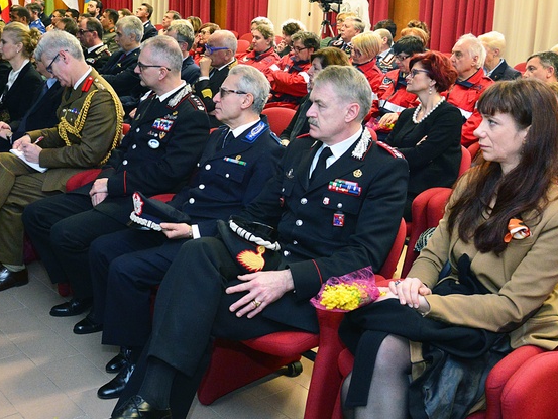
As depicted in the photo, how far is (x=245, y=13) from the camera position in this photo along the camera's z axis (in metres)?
11.3

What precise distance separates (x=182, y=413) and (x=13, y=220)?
1.89 metres

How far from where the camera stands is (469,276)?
2292mm

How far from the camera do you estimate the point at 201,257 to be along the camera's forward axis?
2547mm

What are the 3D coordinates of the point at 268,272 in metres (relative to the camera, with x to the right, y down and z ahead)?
(-0.03, 0.21, 2.53)

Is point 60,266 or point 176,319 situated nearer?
point 176,319

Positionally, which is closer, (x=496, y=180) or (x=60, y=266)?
(x=496, y=180)

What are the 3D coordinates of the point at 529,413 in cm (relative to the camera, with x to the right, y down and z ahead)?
(62, 50, 191)

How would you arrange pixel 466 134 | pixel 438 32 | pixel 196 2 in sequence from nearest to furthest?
pixel 466 134
pixel 438 32
pixel 196 2

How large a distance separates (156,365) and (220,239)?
1.63 feet

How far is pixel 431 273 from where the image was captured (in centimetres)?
243

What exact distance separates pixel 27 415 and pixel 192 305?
0.87 metres

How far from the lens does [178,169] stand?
358 cm

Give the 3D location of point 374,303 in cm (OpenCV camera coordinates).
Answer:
(28, 27, 222)

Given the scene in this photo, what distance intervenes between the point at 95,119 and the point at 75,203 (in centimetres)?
50

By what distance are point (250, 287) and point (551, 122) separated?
3.40 feet

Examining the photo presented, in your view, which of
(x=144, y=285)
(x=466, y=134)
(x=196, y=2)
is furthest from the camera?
(x=196, y=2)

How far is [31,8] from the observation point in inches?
398

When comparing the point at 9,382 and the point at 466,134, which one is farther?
the point at 466,134

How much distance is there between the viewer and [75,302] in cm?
376

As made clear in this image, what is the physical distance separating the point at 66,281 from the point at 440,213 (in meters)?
1.84

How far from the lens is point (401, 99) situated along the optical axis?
5155mm

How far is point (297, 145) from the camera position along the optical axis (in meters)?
2.91
